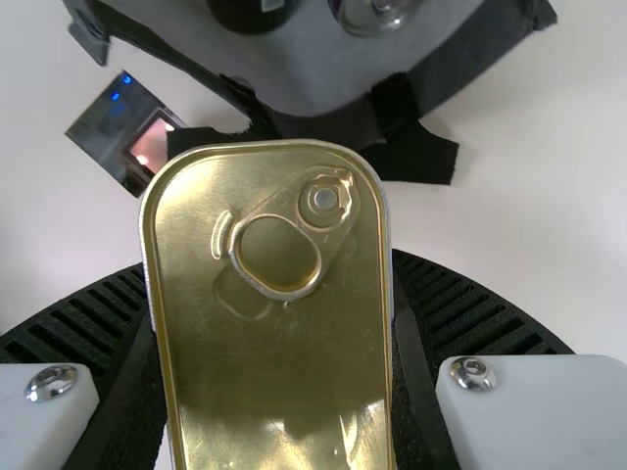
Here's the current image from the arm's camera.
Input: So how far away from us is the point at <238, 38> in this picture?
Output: Maybe 24.4 centimetres.
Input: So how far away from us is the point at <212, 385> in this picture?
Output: Maybe 8.6 centimetres.
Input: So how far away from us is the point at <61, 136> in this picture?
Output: Maybe 25.6 centimetres.
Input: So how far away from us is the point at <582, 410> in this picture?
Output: Maybe 5.5 centimetres.
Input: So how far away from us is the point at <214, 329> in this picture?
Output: Maybe 8.5 centimetres.
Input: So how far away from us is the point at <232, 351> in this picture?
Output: Maybe 8.5 centimetres.
